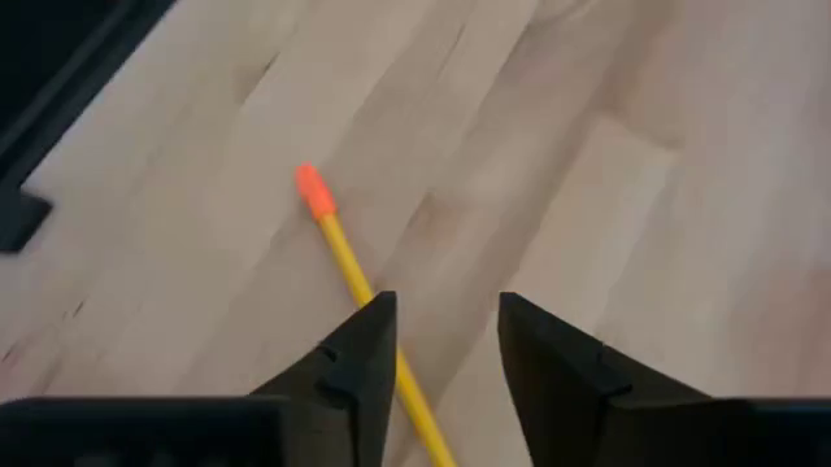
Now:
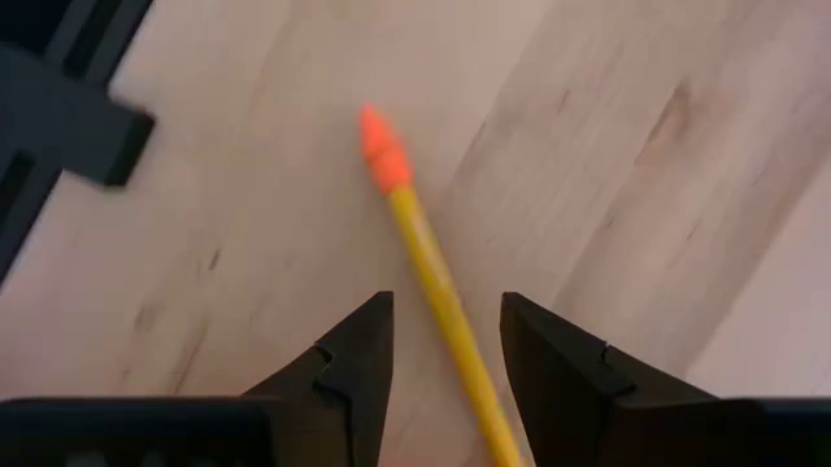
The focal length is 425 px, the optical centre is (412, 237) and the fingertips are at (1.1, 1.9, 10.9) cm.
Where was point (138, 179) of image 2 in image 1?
[31, 248]
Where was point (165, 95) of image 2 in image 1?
[64, 186]
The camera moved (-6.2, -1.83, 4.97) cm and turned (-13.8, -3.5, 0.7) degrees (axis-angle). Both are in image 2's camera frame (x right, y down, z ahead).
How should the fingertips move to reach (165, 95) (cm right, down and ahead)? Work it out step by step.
In image 1: (64, 186)
Lens distortion: small
Without the rotation = (64, 186) rotated by (13.8, 3.5, -0.7) degrees = (86, 86)
Parallax in x = 86 − 165 = -79 px
Pixels from centre = 86 − 412 = -326 px
Depth = (focal length × move right − pixels from centre × move ahead) ÷ parallax = (425 × (-6.2) − (-326) × 4.97) ÷ (-79) = (-2635 − (-1620.22)) ÷ (-79) = -1014.78 ÷ (-79) = 12.8 cm
Right of the camera = (x − centre x) × depth ÷ focal length = (165 − 412) × 12.8 ÷ 425 = -7.4 cm
Down from the camera = (y − centre y) × depth ÷ focal length = (95 − 237) × 12.8 ÷ 425 = -4.3 cm
From the fingertips = (right, down, depth) − fingertips = (-7.4, -4.3, 12.8) − (1.1, 1.9, 10.9) = (-8.5, -6.2, 1.9) cm
Is that point where the fingertips would close? no
